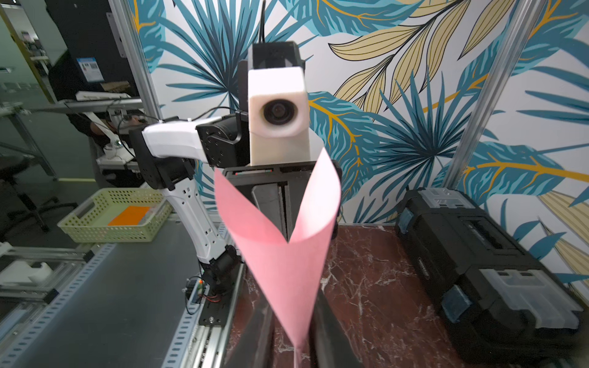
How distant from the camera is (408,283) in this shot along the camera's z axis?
0.618 m

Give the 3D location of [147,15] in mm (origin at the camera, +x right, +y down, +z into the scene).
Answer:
(-375, -407, 542)

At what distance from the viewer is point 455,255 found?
48.9 centimetres

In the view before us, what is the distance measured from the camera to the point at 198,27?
550 millimetres

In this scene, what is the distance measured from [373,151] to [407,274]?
383 mm

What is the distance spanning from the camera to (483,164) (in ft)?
2.092

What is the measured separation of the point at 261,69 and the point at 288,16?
535mm

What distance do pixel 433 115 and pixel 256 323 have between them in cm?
77.3

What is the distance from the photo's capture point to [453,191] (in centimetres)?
67.3

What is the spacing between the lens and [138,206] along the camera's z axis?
0.890m

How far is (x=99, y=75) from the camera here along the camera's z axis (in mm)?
694

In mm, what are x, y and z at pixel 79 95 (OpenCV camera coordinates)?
(-758, -289, 744)

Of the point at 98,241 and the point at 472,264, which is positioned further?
the point at 98,241

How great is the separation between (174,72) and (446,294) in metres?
0.909

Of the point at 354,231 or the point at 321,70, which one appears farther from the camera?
the point at 354,231

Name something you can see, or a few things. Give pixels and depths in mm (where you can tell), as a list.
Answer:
- paper [286,264]
- toolbox [478,255]: 475 mm

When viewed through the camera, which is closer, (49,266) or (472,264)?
(472,264)

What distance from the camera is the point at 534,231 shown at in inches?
19.82
